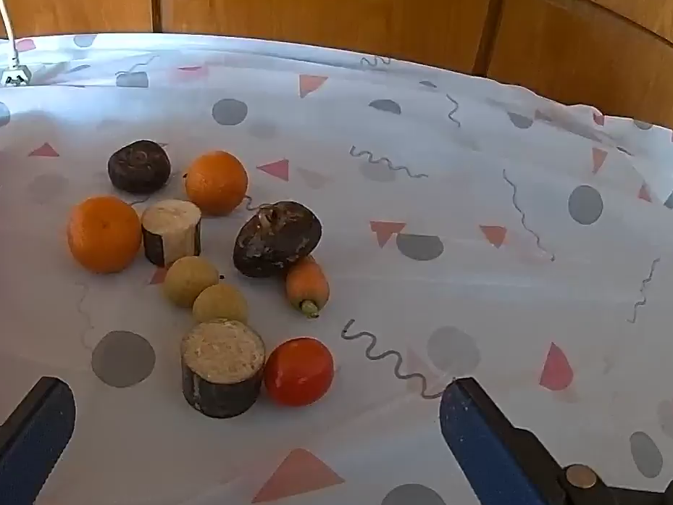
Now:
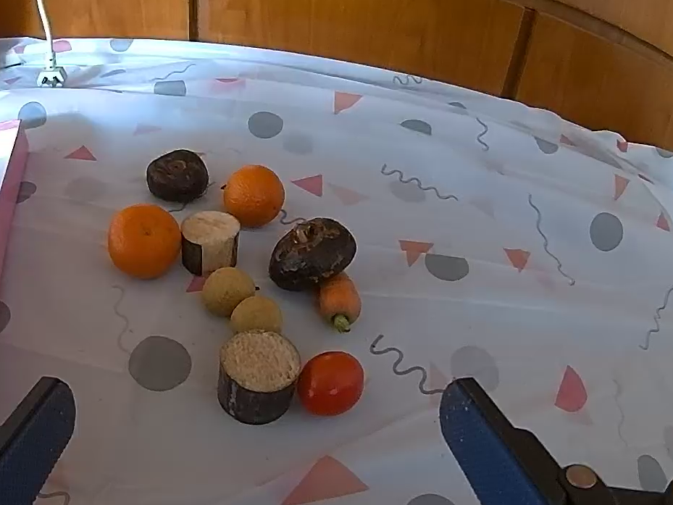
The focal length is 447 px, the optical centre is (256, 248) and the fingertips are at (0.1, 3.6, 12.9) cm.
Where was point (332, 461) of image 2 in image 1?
[304, 454]
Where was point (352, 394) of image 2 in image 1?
[322, 382]
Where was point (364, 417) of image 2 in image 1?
[336, 406]
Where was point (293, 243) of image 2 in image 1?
[255, 228]
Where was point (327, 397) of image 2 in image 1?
[296, 386]
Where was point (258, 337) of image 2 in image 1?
[220, 327]
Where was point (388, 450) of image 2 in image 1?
[364, 439]
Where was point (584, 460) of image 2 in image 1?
[583, 459]
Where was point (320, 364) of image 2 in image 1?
[287, 352]
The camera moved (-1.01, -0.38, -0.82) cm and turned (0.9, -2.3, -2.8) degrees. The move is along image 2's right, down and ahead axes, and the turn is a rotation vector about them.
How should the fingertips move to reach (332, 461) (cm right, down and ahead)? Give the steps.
In image 1: (304, 454)
Lens distortion: too large to triangulate
Depth by eye ≈ 17.1 cm
Right of the camera ≈ 3.2 cm
Down from the camera ≈ 9.0 cm
From the fingertips = (right, down, depth) − fingertips = (3.2, 9.0, 17.1) − (0.1, 3.6, 12.9) = (3.1, 5.4, 4.2) cm
Between the fingers? no
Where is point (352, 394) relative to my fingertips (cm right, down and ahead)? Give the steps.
In image 1: (322, 382)
Lens distortion: too large to triangulate
Depth by eye ≈ 18.1 cm
Right of the camera ≈ 4.1 cm
Down from the camera ≈ 6.3 cm
From the fingertips = (right, down, depth) − fingertips = (4.1, 6.3, 18.1) − (0.1, 3.6, 12.9) = (4.0, 2.7, 5.2) cm
Between the fingers? no
